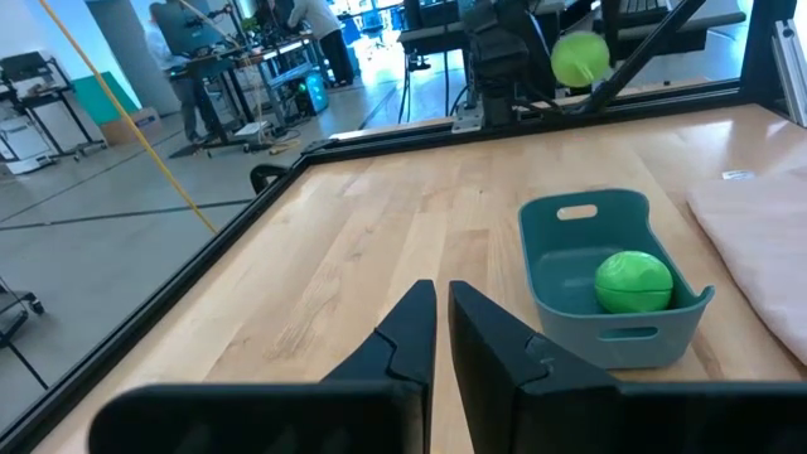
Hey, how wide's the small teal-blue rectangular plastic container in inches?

4.3

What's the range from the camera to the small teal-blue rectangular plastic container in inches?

9.9

